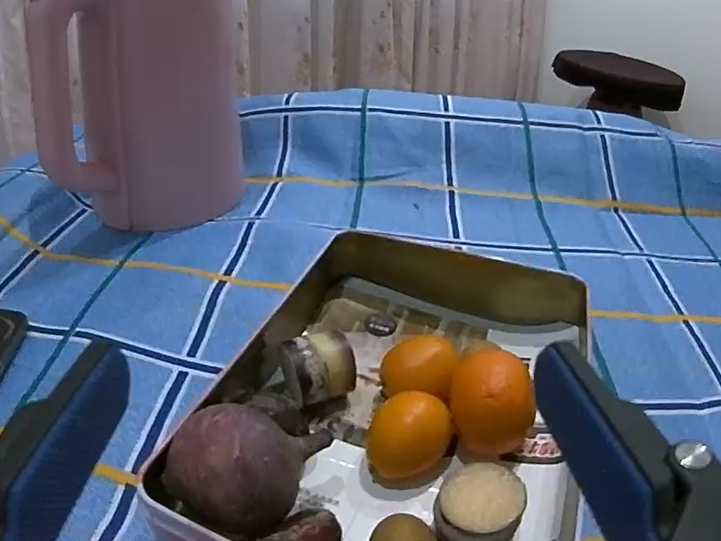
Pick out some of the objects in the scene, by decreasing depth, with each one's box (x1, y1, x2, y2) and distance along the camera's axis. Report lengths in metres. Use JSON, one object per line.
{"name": "dark brown stool", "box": [553, 50, 685, 117], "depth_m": 1.834}
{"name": "orange fruit", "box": [379, 334, 461, 401], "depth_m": 0.226}
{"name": "orange fruit", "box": [449, 348, 536, 456], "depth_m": 0.196}
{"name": "orange fruit", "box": [366, 390, 452, 481], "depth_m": 0.195}
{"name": "purple beetroot", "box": [163, 403, 332, 538], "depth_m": 0.149}

